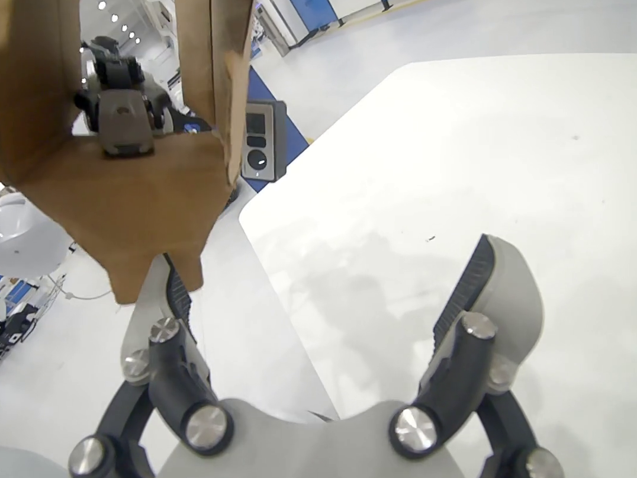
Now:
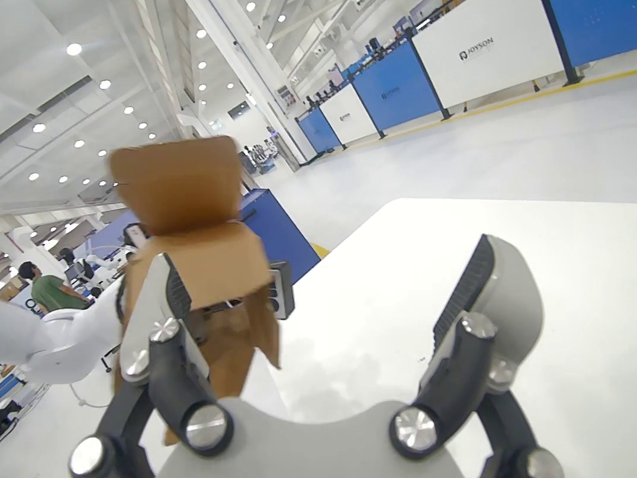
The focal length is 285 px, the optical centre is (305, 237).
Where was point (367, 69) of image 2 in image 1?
out of view
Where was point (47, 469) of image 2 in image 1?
[69, 361]
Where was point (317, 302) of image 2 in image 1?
[310, 185]
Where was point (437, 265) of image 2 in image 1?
[458, 132]
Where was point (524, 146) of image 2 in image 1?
[552, 17]
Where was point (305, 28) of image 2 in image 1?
out of view
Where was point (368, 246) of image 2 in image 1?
[372, 120]
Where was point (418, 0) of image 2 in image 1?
out of view
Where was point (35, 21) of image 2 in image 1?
out of view
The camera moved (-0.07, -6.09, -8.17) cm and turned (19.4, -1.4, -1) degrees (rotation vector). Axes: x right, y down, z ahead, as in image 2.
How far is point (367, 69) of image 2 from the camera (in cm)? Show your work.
In image 1: out of view, so can't triangulate
Depth: about 413.6 cm
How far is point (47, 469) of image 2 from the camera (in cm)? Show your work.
In image 1: (69, 361)
Lens distortion: too large to triangulate
Depth: about 221.5 cm
